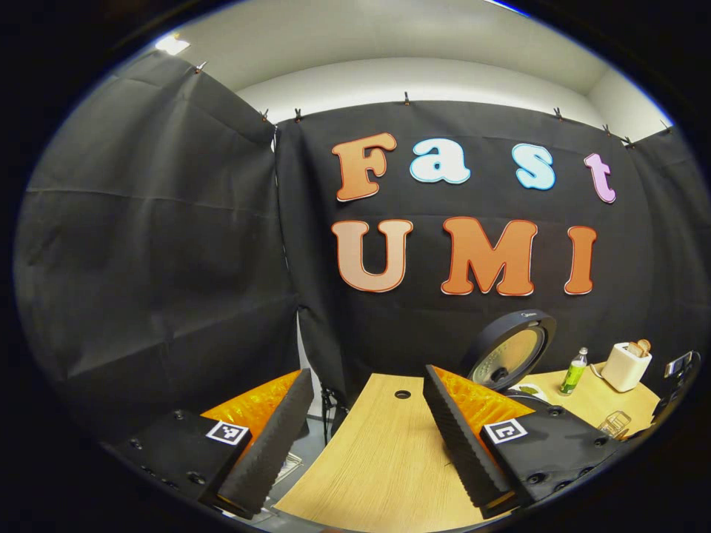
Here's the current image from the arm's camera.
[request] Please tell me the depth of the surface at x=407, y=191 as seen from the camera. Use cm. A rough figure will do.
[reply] 88 cm.
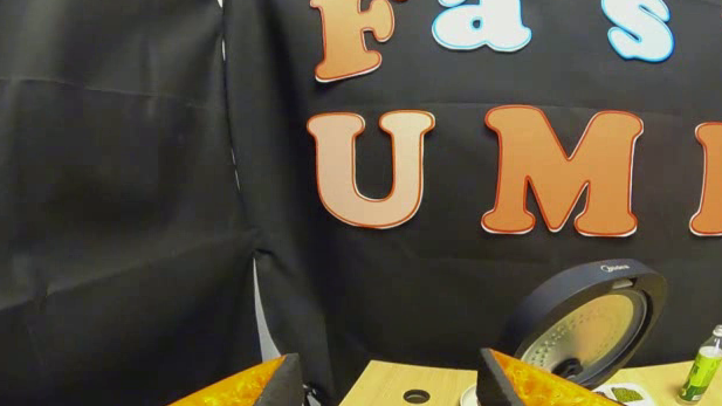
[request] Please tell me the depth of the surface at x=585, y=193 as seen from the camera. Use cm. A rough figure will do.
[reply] 74 cm.
